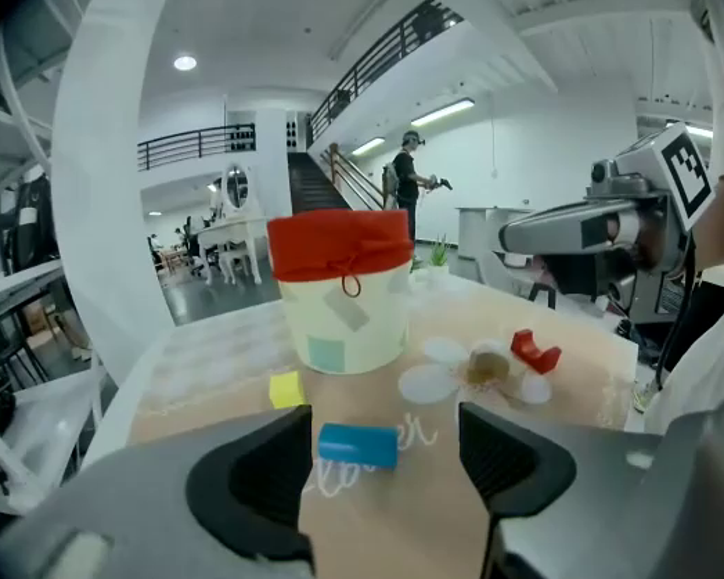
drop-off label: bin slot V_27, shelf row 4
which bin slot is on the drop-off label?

Slot V_27

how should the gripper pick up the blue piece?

Close the jaws gently across its rounded sides so it doesn't roll away.

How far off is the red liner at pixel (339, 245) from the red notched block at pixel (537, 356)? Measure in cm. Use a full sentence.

The distance from the red notched block at pixel (537, 356) to the red liner at pixel (339, 245) is 27.0 cm.

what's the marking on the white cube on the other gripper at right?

It has a black-and-white square fiducial-style tag on it.

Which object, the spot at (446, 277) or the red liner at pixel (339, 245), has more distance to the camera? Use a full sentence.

When the spot at (446, 277) and the red liner at pixel (339, 245) are compared by camera distance, the farther is the spot at (446, 277).

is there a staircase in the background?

Yes, a staircase goes up behind the table.

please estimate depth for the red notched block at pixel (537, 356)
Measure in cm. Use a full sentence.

The red notched block at pixel (537, 356) is at a depth of 20.1 cm.

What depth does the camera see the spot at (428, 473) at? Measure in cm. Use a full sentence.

The photo places the spot at (428, 473) at a depth of 12.4 cm.

